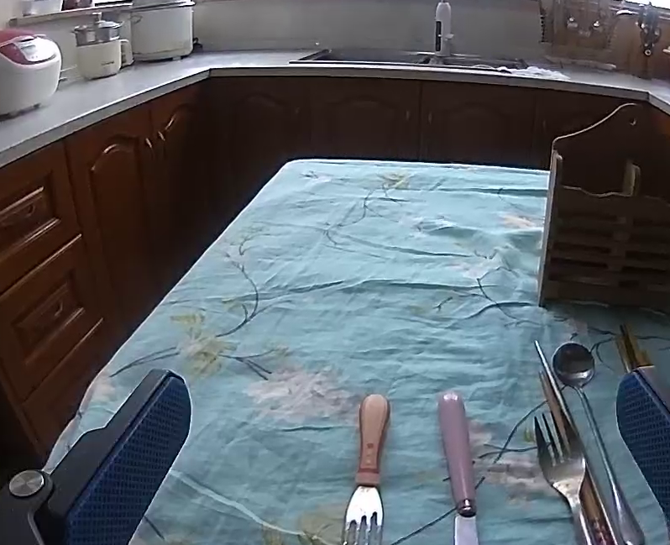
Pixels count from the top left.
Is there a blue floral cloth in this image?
yes
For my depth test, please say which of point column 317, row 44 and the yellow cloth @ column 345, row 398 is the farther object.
no yellow cloth visible
